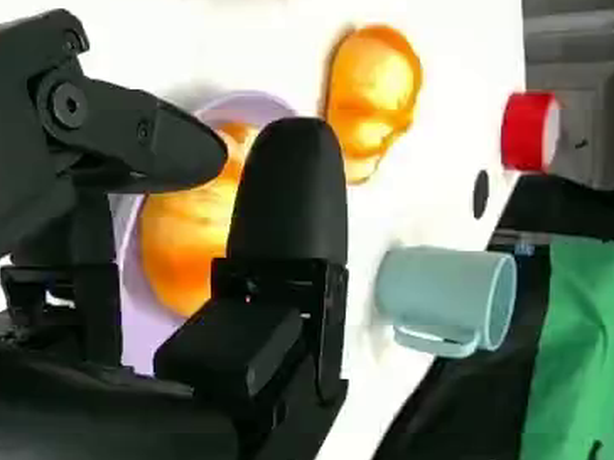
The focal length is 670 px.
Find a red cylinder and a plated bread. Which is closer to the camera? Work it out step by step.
Red cylinder: at (530, 130), depth ≈ 77.2 cm
Plated bread: at (186, 228), depth ≈ 29.3 cm
Compare the depths: 29.3 < 77.2
Answer: plated bread
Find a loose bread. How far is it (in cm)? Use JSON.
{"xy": [371, 95], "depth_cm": 42.5}
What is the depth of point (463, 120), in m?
0.673
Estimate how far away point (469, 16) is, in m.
0.643
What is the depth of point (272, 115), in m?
0.356
